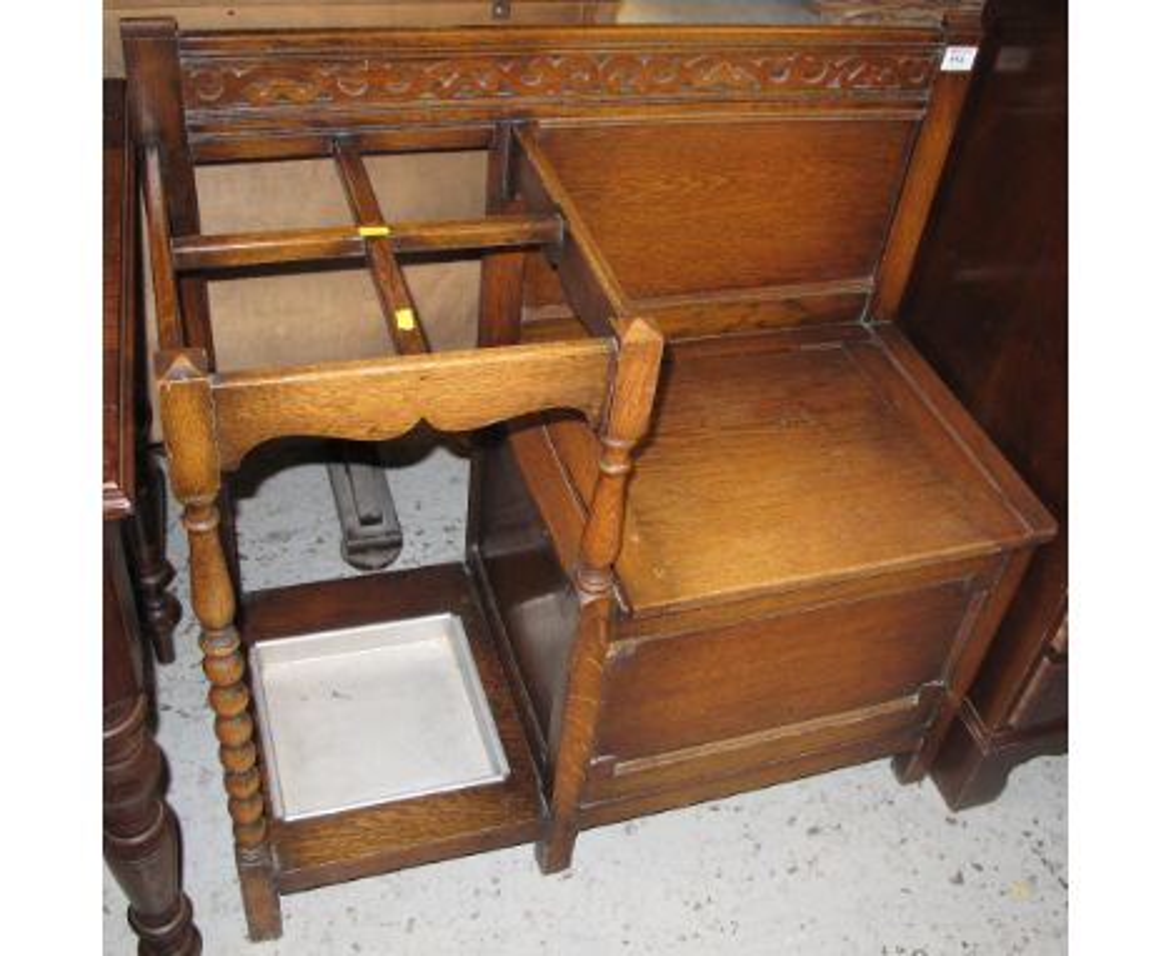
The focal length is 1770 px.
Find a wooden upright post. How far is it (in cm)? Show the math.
Location: (218, 626)
Edge pixels: (178, 356), (263, 937)
Apparent size = √((263 - 178)² + (937 - 356)²) = 587 px
Real size ≈ 52.2 cm
Depth = focal length · real size / apparent size = 1770 · 52.2 / 587 = 157.4 cm
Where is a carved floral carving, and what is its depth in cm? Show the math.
Location: (554, 78)
Edge pixels: (186, 86), (929, 71)
Apparent size = √((929 - 186)² + (86 - 71)²) = 743 px
Real size ≈ 76.7 cm
Depth = focal length · real size / apparent size = 1770 · 76.7 / 743 = 182.7 cm
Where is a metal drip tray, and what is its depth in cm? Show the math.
Location: (371, 717)
Edge pixels: (261, 727), (486, 706)
Apparent size = √((486 - 261)² + (727 - 706)²) = 226 px
Real size ≈ 26.2 cm
Depth = focal length · real size / apparent size = 1770 · 26.2 / 226 = 205.2 cm
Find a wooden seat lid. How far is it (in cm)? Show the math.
Location: (801, 471)
Edge pixels: (536, 491), (1002, 461)
Apparent size = √((1002 - 536)² + (491 - 461)²) = 467 px
Real size ≈ 50.3 cm
Depth = focal length · real size / apparent size = 1770 · 50.3 / 467 = 190.6 cm
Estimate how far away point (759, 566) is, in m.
1.78
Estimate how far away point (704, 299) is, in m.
2.05
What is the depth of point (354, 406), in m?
1.50
